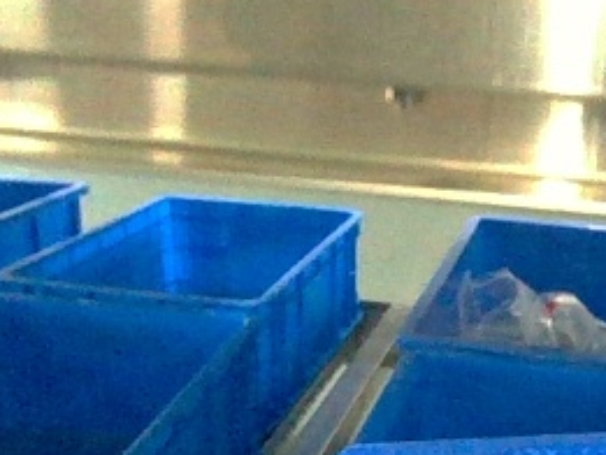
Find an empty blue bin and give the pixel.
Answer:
(563, 395)

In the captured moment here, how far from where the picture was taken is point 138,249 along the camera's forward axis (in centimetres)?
135.0

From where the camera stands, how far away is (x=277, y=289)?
3.417ft

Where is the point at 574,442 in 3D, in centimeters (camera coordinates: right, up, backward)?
(2.3, -1.8, -7.6)

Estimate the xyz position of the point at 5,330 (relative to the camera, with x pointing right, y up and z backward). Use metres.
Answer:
(-0.306, -0.112, -1.056)

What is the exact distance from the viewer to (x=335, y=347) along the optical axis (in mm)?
1285

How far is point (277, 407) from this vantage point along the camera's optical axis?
1081mm

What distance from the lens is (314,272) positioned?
45.97 inches

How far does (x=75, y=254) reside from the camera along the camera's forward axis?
3.959 feet

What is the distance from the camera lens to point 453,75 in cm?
25.4

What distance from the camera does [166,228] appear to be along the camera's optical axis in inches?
56.14
